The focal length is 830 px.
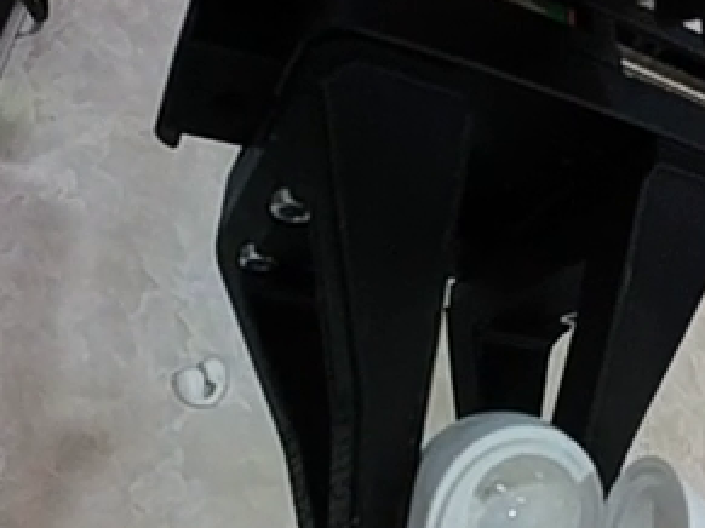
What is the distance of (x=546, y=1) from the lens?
4.60 inches

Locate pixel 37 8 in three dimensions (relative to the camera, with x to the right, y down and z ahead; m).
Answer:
(-0.198, -0.162, 0.480)

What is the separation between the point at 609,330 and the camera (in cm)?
11.1

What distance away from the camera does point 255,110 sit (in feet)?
0.45

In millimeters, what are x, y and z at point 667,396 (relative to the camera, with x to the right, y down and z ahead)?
(231, 94, 570)

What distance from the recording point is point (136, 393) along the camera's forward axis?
407 millimetres

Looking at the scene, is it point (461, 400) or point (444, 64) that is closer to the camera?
point (444, 64)

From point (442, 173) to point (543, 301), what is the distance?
1.74 inches

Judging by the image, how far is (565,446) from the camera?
97mm

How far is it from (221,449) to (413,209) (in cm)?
33.2

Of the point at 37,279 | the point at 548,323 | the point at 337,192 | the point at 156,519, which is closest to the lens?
the point at 337,192

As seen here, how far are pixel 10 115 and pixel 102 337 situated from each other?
0.483 feet

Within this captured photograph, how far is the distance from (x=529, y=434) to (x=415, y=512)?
17 millimetres

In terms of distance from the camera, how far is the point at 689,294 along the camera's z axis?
11.6 centimetres

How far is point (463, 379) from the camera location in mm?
153

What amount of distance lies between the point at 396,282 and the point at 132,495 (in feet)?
1.05

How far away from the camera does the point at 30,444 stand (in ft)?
1.22

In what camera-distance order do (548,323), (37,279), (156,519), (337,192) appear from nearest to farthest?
(337,192) → (548,323) → (156,519) → (37,279)

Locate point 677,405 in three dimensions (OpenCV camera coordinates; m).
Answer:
(0.239, 0.102, 0.570)

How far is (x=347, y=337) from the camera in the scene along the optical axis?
10.2 cm

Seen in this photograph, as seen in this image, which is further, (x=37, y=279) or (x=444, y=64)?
(x=37, y=279)

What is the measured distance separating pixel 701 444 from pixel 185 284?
0.39 m
